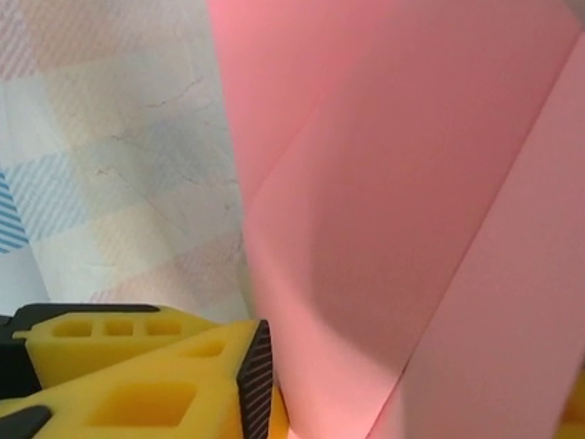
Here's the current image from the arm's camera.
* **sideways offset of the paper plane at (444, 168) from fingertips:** right 0.6 in
